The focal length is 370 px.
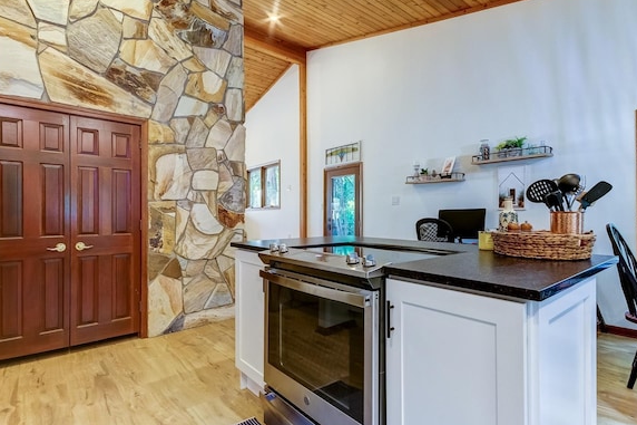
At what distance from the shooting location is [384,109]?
17.6 ft

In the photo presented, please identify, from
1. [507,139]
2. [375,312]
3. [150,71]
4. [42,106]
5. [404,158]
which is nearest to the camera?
[375,312]

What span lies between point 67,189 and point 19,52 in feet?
3.45

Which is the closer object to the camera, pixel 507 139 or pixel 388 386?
pixel 388 386

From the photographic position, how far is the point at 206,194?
3760mm

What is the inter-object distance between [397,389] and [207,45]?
12.2 ft

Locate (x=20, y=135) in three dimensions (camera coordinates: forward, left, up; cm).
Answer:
(283, 224, 58)

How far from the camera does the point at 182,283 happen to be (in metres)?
3.58

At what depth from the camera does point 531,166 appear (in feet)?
12.7

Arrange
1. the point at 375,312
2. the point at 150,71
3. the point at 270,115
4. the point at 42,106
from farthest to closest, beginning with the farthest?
the point at 270,115, the point at 150,71, the point at 42,106, the point at 375,312

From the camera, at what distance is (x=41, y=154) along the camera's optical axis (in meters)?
2.90

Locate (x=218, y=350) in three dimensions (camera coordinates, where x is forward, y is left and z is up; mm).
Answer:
(3039, 810, -1127)

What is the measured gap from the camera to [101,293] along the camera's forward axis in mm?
3208

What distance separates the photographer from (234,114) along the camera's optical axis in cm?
400

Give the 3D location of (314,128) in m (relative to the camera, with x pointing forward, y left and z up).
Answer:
(6.61, 0.06, 1.51)

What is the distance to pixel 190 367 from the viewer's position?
8.91ft

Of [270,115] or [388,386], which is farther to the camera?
[270,115]

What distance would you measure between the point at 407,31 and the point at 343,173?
227 cm

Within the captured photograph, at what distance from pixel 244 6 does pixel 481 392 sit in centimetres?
535

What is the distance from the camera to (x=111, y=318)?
10.7 feet

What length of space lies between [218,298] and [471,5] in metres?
4.41

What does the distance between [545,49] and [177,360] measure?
4550 millimetres

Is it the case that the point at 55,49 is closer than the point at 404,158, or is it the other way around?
the point at 55,49
